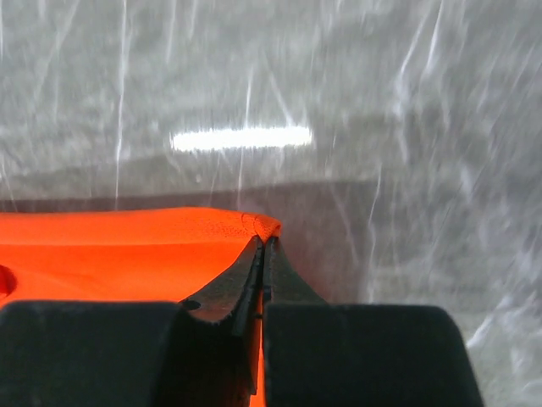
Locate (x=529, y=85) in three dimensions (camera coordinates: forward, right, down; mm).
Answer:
(164, 126, -58)

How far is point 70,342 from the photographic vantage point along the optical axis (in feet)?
0.104

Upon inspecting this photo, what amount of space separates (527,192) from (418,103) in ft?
0.242

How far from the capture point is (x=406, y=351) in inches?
1.21

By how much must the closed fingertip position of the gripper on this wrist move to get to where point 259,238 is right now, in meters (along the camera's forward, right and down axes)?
(-0.010, -0.002, -0.003)

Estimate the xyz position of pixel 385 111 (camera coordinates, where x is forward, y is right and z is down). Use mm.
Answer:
(192, 63, -52)

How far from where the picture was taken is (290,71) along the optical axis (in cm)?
20.8

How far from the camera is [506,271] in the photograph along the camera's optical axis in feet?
0.611

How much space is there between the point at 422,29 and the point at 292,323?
193mm

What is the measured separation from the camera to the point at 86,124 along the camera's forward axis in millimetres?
283

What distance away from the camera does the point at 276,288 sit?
0.284 feet

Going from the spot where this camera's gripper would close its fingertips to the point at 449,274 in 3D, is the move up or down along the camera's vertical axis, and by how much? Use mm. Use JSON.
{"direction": "down", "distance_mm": 25}

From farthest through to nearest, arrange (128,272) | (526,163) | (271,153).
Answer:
(128,272) → (271,153) → (526,163)

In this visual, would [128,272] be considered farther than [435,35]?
Yes

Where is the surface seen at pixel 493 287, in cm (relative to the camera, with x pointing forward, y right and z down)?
(19.1, 12.5, 5.0)

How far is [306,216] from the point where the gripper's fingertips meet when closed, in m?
0.080

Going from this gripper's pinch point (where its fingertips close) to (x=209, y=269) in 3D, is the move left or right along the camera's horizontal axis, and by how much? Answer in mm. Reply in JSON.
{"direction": "left", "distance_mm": 45}

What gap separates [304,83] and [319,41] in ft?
0.083

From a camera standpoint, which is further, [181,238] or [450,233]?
[181,238]

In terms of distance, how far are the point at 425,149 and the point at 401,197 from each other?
1.20 inches

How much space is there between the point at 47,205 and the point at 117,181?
102 mm

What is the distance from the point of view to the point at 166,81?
244 millimetres

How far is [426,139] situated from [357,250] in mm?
80

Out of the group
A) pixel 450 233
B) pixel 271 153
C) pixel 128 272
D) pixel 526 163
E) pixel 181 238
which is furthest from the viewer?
pixel 128 272

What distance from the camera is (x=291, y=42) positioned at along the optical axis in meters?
0.204

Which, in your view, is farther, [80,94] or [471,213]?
[80,94]

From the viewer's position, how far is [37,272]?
320 mm
